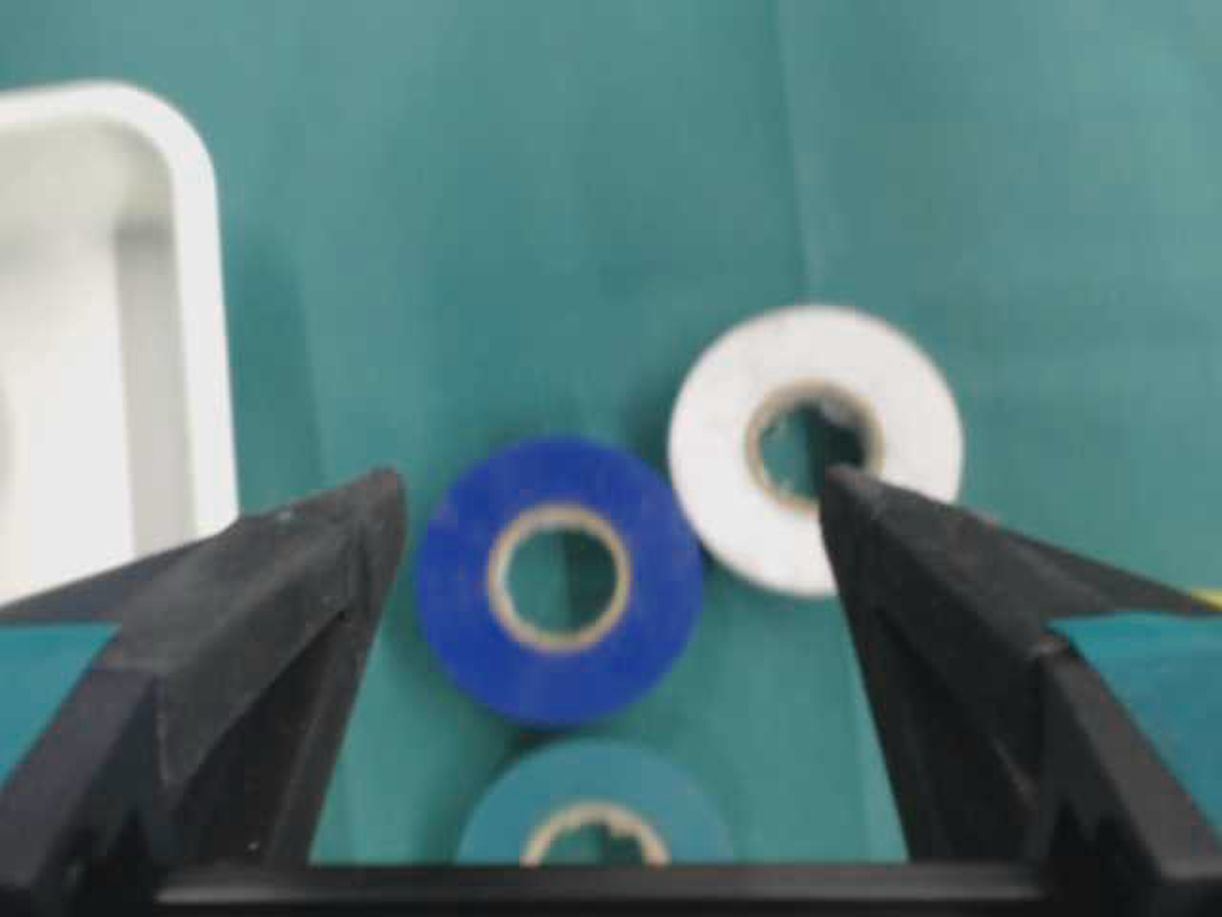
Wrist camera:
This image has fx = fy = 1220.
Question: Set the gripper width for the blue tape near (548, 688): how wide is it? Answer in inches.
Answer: Roughly 2.9 in

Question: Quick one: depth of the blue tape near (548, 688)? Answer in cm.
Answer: Roughly 31.1 cm

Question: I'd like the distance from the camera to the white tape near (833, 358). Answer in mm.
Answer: Roughly 323 mm

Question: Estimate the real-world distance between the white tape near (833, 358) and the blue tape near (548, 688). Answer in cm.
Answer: Roughly 11.5 cm

